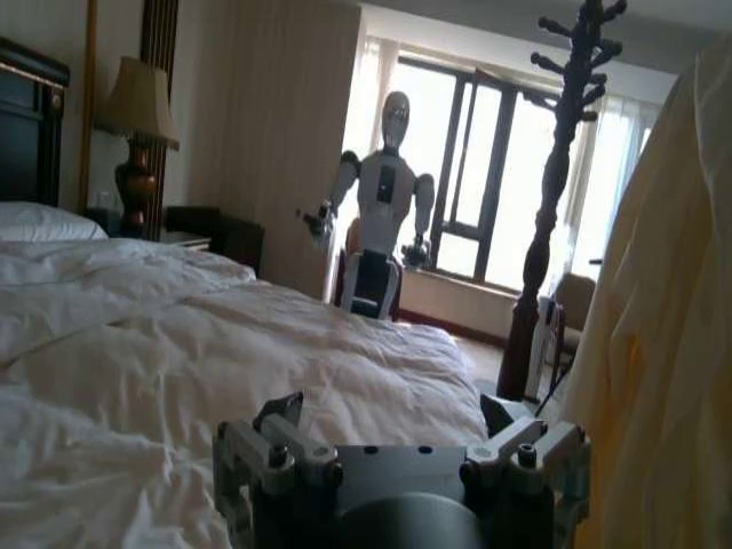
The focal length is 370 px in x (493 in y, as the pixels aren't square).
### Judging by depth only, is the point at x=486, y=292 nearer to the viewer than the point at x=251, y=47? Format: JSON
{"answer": false}

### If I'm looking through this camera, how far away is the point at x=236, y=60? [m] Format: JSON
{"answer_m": 3.50}

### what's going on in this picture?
it's a bedroom seen from behind a gripper, with a big rumpled white bed, a humanoid robot near a bright window, a lamp and a dark wooden coat stand.

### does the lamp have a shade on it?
yes, the lamp has a shade.

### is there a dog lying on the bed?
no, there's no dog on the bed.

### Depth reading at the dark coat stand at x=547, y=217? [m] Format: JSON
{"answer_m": 1.26}

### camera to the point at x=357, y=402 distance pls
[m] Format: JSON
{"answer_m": 0.92}

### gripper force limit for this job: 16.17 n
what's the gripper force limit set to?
the gripper force limit is 16.17 n.

